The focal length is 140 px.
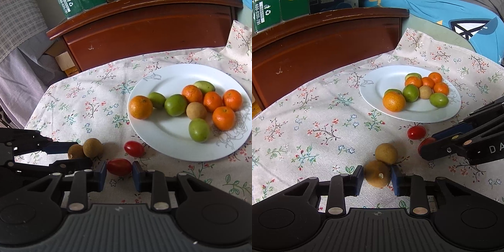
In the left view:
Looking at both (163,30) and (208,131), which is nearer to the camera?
(208,131)

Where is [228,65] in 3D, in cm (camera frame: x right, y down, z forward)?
(22.9, -13.5, 24.1)

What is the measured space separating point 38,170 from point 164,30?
1.164 feet

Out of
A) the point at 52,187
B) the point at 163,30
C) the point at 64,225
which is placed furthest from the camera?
the point at 163,30

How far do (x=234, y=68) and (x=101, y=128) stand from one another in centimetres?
31.3

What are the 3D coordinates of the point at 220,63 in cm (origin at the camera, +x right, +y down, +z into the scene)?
(21.1, -13.9, 24.8)

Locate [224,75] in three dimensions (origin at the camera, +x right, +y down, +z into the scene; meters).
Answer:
(0.182, -0.093, 0.210)

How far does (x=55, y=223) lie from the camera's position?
41mm

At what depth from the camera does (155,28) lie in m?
0.27

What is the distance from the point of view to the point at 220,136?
0.15 meters

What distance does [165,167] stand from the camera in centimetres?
16.3

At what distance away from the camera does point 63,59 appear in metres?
0.48

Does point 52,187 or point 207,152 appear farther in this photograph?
point 207,152

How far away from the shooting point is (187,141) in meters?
0.17

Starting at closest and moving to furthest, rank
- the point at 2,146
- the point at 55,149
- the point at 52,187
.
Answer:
the point at 52,187 → the point at 2,146 → the point at 55,149

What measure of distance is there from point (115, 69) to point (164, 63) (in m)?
0.12

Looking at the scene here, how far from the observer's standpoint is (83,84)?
0.35 m

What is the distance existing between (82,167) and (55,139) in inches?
4.56

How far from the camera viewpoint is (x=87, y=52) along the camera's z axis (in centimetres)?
33.9

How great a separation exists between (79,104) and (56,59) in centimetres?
32.9

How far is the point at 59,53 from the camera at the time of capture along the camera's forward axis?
1.679ft

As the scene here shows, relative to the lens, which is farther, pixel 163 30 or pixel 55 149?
pixel 163 30

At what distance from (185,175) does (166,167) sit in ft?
0.26
